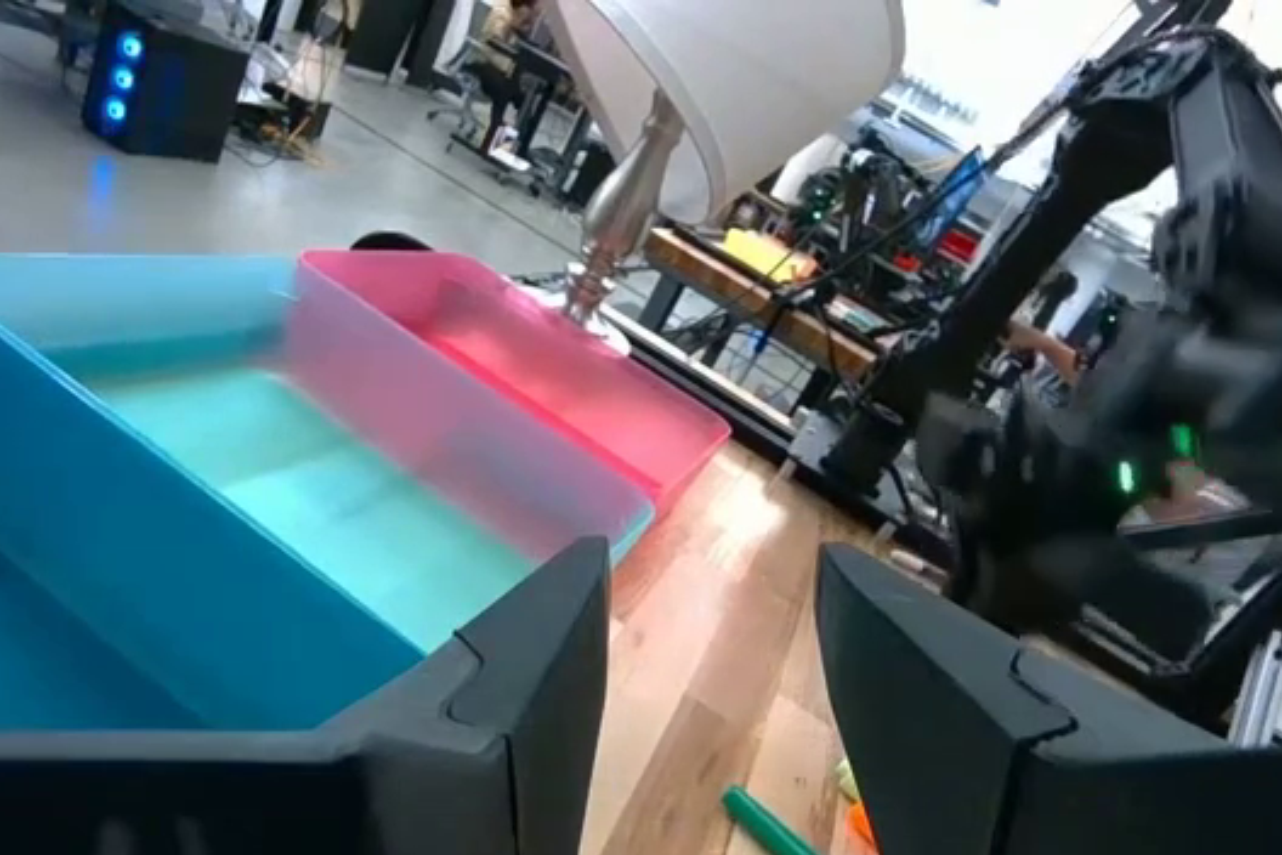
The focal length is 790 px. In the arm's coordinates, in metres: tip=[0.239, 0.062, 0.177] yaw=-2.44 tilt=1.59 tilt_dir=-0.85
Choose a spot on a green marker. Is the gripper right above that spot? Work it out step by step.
Green marker: at (778, 839)
Spot straight below the gripper: below the picture
Error right in the picture ≈ 0.128 m
Error up in the picture ≈ 0.156 m
Picture right, in the arm's axes = (cos(yaw), sin(yaw)) = (cos(-2.44), sin(-2.44)) = (-0.764, -0.645)
Picture up, in the arm's axes = (-sin(yaw), cos(yaw)) = (0.645, -0.764)
Move = error right * picture right + error up * picture up = 0.128 * (-0.764, -0.645) + 0.156 * (0.645, -0.764) = (0.003, -0.202) m
Target = tip + move = (0.239, 0.062) + (0.003, -0.202) = (0.242, -0.140) m
Length of the move = sqrt(0.003^2 + (-0.202)^2) = 0.202 m
Lined up (within 0.02 m)? 0.202 >= 0.02, so no
